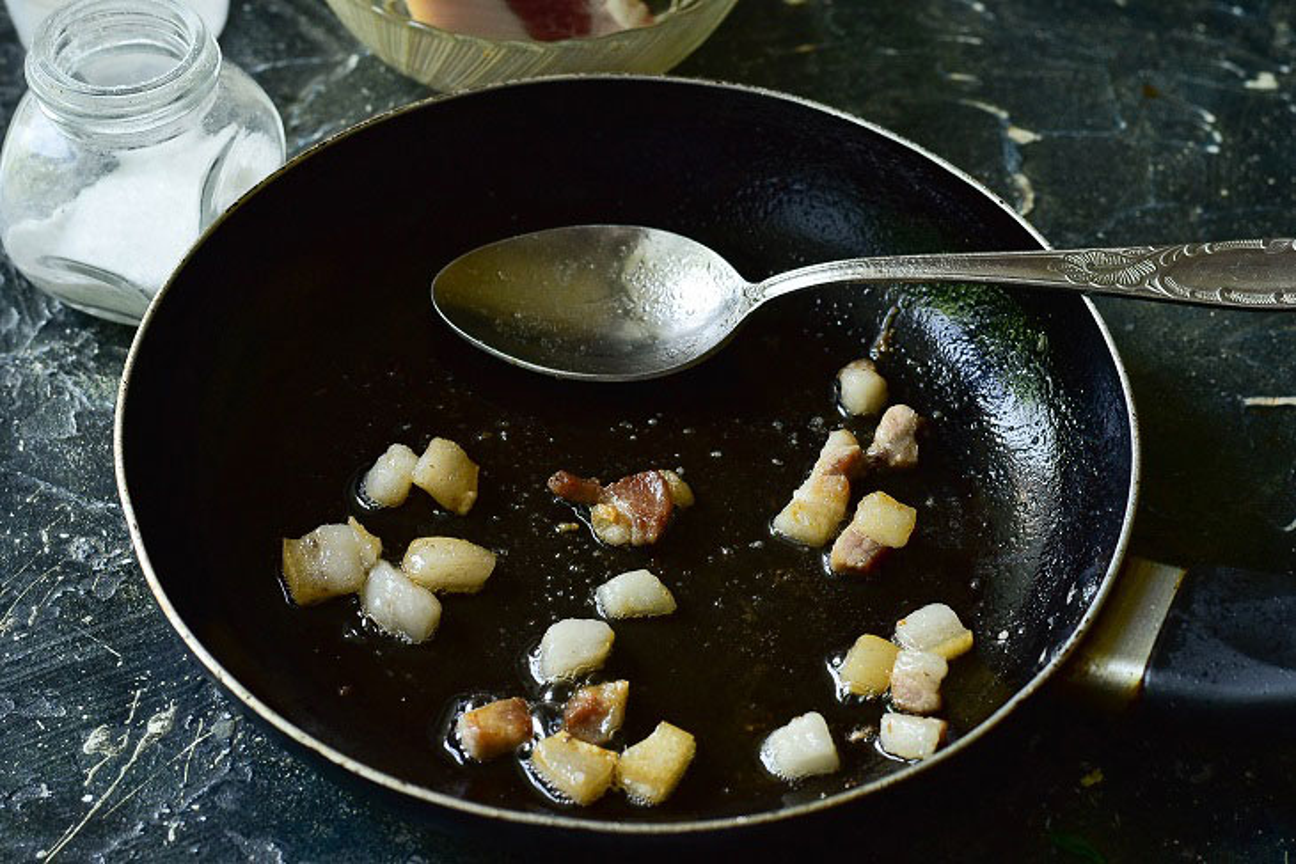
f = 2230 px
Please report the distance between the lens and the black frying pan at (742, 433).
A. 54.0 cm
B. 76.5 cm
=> A
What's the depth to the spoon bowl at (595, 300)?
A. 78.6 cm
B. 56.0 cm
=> B
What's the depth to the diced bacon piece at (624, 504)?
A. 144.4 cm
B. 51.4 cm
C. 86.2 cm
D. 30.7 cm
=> B
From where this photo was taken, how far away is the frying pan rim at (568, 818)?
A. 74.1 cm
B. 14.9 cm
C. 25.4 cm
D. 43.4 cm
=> D
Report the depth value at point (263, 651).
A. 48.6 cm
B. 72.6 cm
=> A
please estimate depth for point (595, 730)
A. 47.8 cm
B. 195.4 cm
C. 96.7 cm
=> A
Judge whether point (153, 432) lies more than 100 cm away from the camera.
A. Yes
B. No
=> B
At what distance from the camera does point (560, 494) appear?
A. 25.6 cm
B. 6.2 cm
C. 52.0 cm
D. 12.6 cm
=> C
